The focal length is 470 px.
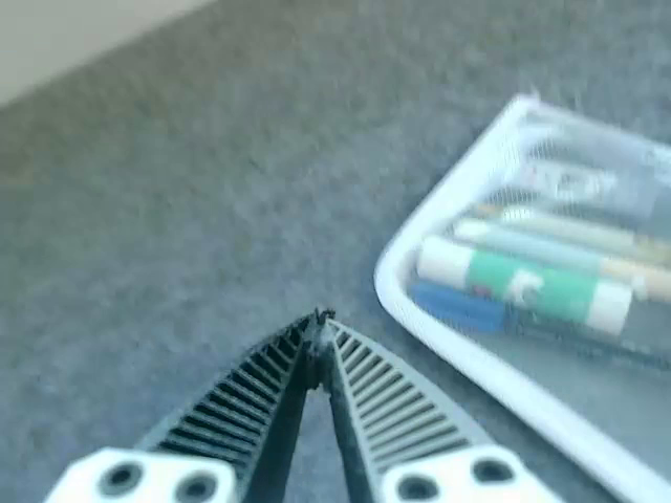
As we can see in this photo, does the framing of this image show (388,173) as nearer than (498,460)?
No

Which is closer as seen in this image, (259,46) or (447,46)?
(447,46)

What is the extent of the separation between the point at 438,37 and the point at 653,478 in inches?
10.76

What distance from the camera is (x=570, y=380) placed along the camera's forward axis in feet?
0.63

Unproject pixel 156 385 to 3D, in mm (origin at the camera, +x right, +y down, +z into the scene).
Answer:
(-93, 71, 249)

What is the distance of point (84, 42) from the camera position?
0.44m

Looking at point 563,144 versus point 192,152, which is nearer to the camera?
point 563,144

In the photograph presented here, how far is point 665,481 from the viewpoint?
0.544 ft

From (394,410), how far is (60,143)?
410 mm

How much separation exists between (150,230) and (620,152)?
0.27 m

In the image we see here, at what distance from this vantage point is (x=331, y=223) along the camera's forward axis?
26.7 centimetres

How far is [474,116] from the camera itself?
0.897ft

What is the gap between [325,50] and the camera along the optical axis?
1.151 ft

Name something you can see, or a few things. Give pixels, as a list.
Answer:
- green band [523,288]

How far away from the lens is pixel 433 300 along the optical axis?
0.23 metres

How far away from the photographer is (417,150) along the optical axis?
27.4cm

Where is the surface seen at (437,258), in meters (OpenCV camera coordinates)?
(0.051, 0.004, 0.236)

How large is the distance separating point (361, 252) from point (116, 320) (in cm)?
15.0
